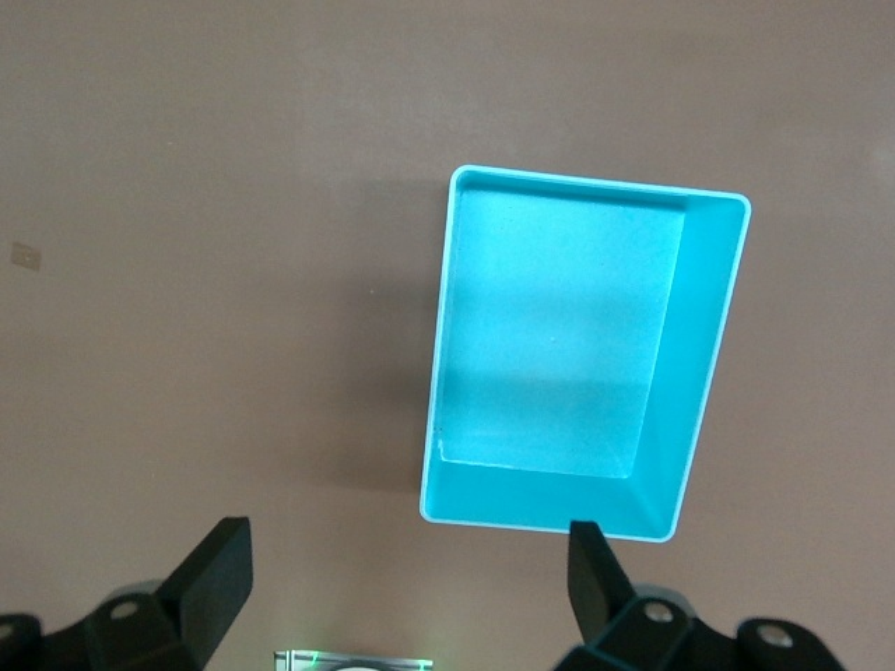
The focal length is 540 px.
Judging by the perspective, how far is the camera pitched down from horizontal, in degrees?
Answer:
~75 deg
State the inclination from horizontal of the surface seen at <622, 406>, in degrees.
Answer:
~1 deg
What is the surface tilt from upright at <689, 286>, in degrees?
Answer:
~3 deg
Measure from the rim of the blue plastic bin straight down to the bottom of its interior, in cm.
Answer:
~9.9 cm
